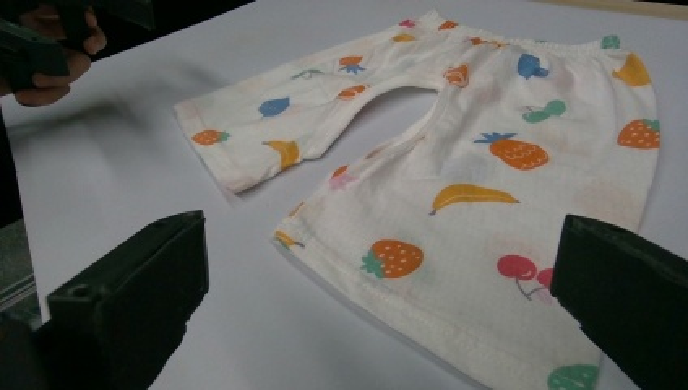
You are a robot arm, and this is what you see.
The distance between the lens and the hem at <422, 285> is 16.4 centimetres.
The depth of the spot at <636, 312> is 6.7 centimetres.
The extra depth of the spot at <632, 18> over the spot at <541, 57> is 4.3 centimetres.
